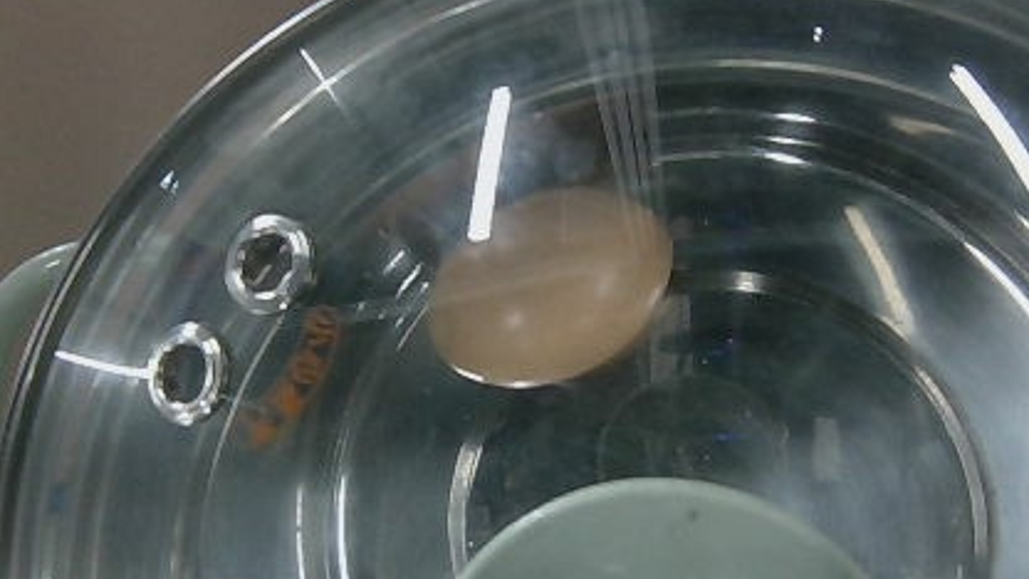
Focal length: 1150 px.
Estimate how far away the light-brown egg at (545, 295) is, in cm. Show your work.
True size: about 6.1 cm
Endpoints: (459, 372), (644, 208)
Size in the image = sqrt((644 - 459)^2 + (372 - 208)^2) = 247 px
Depth = focal length * true size / size in the image = 1150 * 6.1 / 247 = 28.4 cm
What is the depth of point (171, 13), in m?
0.341
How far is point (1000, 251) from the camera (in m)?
0.240
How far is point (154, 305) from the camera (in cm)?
21.1
